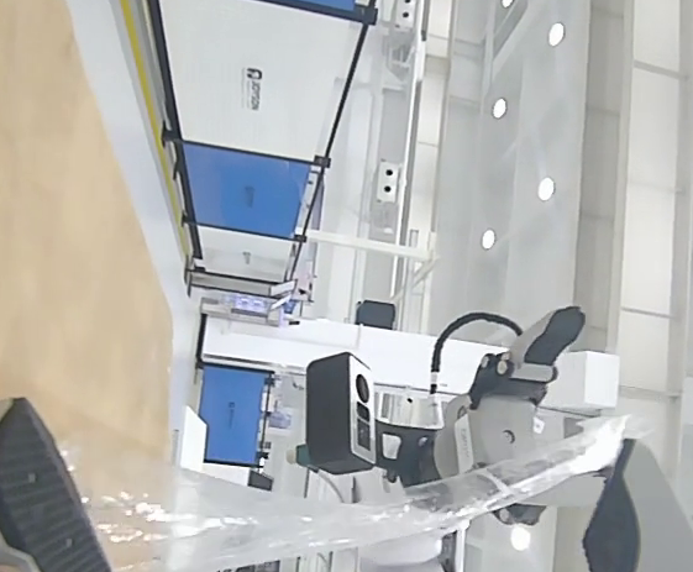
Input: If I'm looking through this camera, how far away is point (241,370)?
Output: 6992 mm.
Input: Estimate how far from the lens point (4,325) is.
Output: 122 mm.
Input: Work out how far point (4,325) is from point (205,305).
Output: 6767 mm.
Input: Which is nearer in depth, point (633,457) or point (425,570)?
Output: Point (633,457).
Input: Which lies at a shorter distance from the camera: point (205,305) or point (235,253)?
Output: Point (235,253).
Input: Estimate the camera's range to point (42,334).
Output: 142 mm.
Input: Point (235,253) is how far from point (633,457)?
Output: 5714 mm.
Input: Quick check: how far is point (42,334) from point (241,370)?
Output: 7016 mm.
